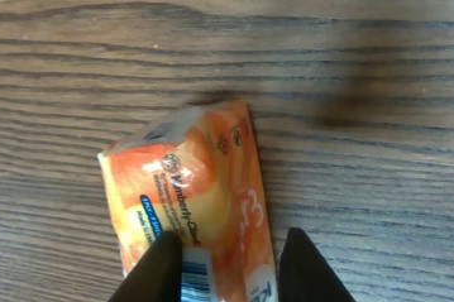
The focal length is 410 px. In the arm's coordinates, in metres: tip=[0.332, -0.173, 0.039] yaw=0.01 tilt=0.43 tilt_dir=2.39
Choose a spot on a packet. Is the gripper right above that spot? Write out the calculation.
Packet: at (181, 173)
Going straight down, the gripper lands at: (219, 252)
Error right in the image ≈ -0.007 m
Error up in the image ≈ 0.020 m
Image right, in the arm's axes = (cos(yaw), sin(yaw)) = (cos(0.01), sin(0.01)) = (1.000, 0.010)
Image up, in the arm's axes = (-sin(yaw), cos(yaw)) = (-0.010, 1.000)
Move = error right · image right + error up · image up = -0.007 · (1.000, 0.010) + 0.020 · (-0.010, 1.000) = (-0.007, 0.020) m
Target = tip + move = (0.332, -0.173) + (-0.007, 0.020) = (0.325, -0.153) m
Distance to move = √((-0.007)² + 0.020²) = 0.021 m
Lined up (within 0.02 m)? 0.021 ≥ 0.02, so no
